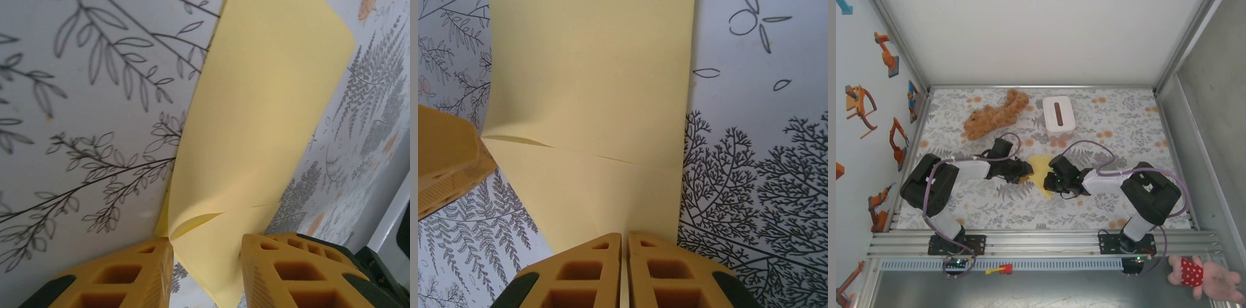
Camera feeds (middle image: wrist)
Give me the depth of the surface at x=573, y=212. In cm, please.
Roughly 10.6 cm.

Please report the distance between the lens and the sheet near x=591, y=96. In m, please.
Close to 0.093 m.

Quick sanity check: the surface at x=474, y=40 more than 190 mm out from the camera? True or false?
false

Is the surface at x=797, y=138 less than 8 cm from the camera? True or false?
true

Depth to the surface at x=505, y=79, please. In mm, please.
Looks like 118 mm.

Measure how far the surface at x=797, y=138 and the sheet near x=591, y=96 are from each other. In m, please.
It's about 0.066 m.

